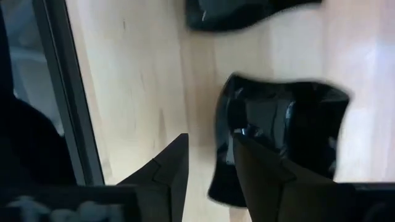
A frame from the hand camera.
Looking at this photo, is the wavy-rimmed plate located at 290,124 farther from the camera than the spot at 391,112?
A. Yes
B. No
B
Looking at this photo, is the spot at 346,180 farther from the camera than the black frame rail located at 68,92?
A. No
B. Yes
B
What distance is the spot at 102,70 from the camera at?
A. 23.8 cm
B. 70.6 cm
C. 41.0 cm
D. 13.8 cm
D
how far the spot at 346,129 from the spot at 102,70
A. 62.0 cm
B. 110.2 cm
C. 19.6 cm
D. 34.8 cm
C
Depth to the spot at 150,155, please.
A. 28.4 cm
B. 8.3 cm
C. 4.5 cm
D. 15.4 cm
D
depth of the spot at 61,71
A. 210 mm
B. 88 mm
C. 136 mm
C
